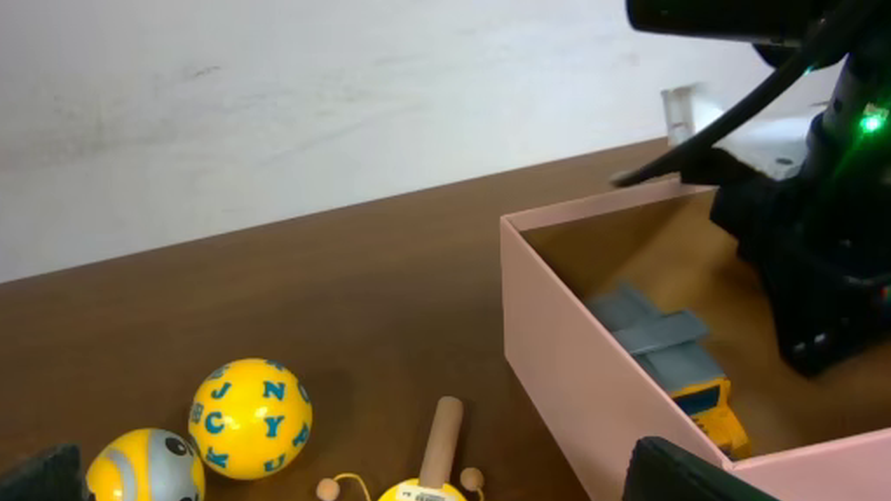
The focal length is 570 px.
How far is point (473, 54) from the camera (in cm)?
57.5
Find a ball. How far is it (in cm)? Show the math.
Location: (250, 409)
Endpoints: (198, 444), (304, 391)
Size in pixels = √((304 − 198)² + (444 − 391)²) = 119 px
True size ≈ 6.0 cm
Depth = focal length × true size ÷ size in pixels = 570 × 6.0 ÷ 119 = 28.7 cm
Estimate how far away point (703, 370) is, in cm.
26.5
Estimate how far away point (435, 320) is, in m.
0.420
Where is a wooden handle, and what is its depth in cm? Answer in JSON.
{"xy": [448, 414], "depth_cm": 31.4}
